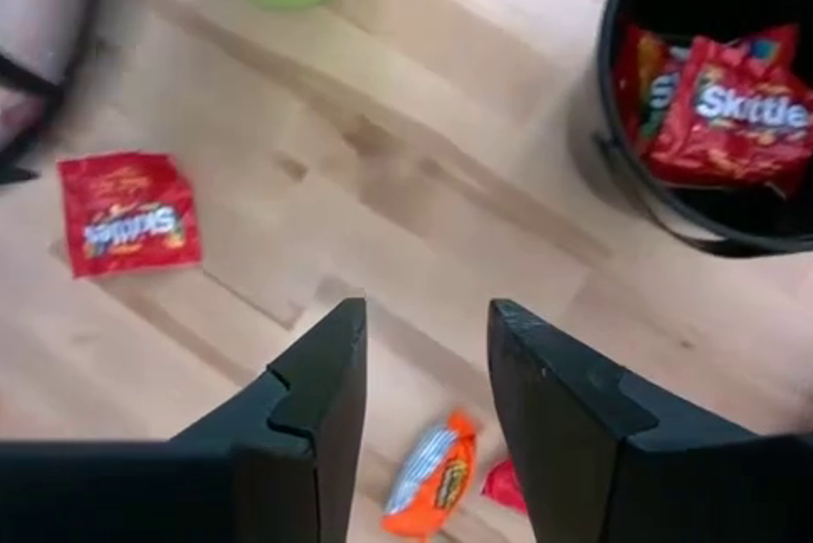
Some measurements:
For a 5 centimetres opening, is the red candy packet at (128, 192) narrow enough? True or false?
false

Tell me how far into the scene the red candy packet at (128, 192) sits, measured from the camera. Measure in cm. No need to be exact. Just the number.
33

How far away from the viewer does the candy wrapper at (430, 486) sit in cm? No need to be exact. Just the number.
30

